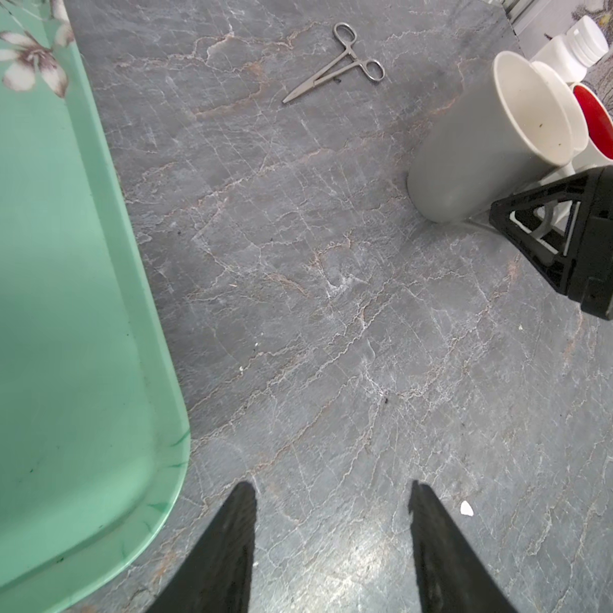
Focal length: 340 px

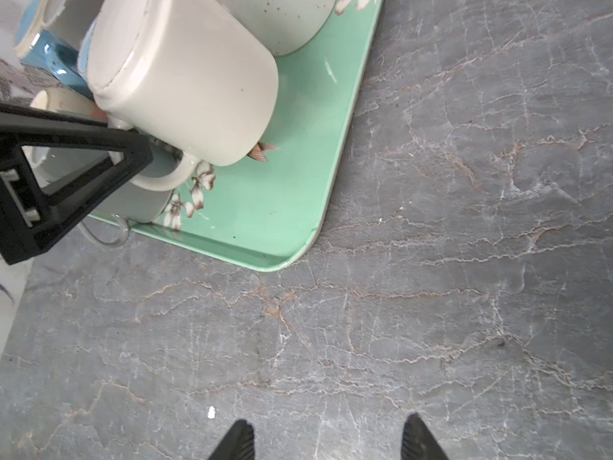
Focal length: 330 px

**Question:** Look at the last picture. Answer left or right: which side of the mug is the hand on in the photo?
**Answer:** Right

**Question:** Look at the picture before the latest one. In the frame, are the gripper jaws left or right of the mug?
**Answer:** Left

